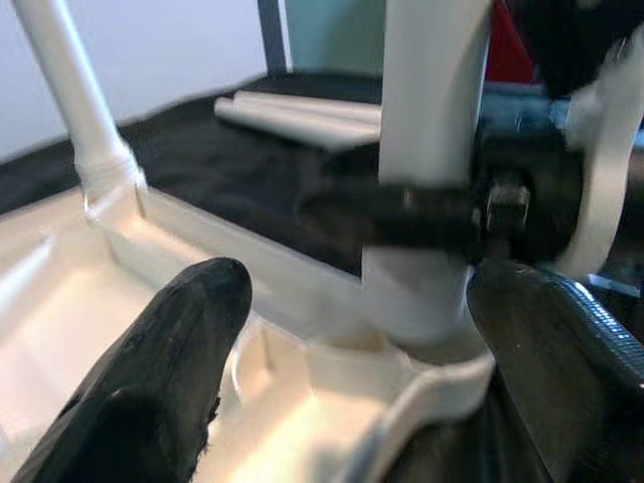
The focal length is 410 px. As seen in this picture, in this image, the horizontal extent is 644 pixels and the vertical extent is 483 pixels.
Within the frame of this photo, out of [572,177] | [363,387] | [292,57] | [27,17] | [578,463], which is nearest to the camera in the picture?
[578,463]

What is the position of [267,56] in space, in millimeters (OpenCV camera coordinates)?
(-137, -421, 900)

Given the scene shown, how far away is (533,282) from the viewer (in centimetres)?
7.6

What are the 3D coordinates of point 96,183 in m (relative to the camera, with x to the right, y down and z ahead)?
(-0.212, -0.056, 0.367)

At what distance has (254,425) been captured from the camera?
183mm

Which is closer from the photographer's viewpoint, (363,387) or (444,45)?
(444,45)

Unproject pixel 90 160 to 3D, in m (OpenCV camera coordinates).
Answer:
(-0.215, -0.076, 0.362)

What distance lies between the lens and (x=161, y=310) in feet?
0.228

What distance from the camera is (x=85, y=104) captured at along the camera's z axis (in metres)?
0.345

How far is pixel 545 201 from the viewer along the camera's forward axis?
0.128 m

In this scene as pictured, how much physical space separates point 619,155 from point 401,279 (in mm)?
88

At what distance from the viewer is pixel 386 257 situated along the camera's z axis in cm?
17.4

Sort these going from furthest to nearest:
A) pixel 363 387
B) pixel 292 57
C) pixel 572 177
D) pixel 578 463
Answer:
1. pixel 292 57
2. pixel 363 387
3. pixel 572 177
4. pixel 578 463

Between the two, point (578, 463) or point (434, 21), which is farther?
point (434, 21)

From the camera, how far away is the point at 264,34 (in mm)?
883

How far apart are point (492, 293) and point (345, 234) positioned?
8.2 centimetres

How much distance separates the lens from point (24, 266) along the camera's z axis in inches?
12.07

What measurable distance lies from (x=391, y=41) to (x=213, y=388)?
12.7 centimetres

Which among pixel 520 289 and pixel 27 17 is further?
pixel 27 17

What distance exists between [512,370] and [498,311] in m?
0.013

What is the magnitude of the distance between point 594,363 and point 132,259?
1.051 feet

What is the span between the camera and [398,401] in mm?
168

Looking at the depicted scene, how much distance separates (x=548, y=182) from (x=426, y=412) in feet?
0.367
